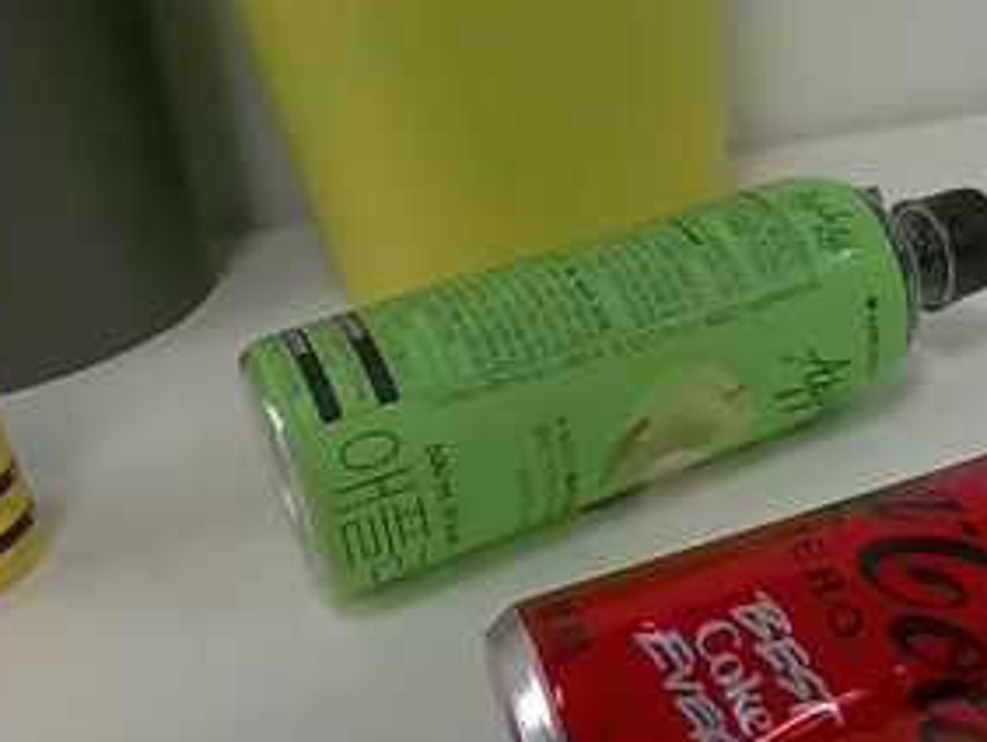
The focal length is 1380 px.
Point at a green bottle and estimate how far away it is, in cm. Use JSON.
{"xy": [400, 435], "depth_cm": 30.3}
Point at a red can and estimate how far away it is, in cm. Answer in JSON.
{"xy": [656, 733], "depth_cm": 20.4}
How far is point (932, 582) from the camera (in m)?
0.22
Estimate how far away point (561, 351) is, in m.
0.32
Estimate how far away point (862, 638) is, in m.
0.21
